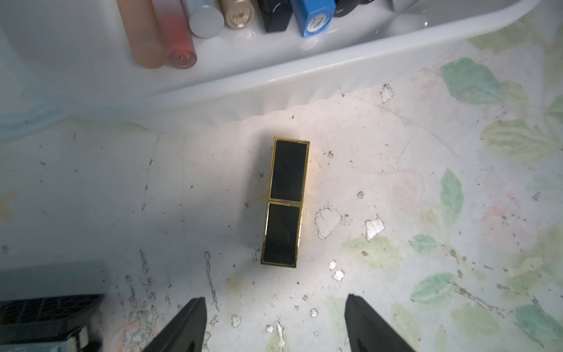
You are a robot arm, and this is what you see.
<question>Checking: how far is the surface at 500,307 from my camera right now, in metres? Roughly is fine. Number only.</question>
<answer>0.15</answer>
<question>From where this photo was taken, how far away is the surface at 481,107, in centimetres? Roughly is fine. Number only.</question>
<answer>15</answer>
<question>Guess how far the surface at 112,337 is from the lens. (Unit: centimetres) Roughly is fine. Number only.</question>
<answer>14</answer>
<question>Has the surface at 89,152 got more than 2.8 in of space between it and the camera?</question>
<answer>Yes.</answer>
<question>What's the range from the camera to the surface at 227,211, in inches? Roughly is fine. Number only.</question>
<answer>6</answer>
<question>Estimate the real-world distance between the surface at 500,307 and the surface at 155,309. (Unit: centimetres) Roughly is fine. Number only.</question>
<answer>26</answer>
